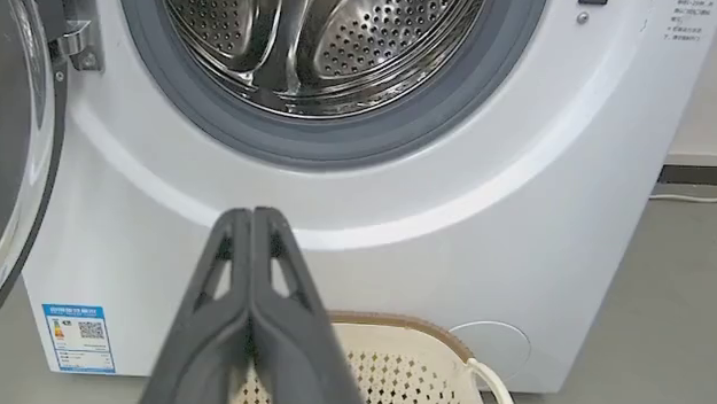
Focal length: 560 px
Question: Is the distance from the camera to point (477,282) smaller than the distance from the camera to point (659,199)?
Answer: yes

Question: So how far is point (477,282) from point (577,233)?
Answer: approximately 10 centimeters

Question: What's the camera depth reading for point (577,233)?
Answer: approximately 57 centimeters

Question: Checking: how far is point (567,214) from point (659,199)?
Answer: approximately 72 centimeters

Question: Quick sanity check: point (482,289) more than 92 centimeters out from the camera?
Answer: no

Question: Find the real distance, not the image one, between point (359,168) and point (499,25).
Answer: approximately 17 centimeters

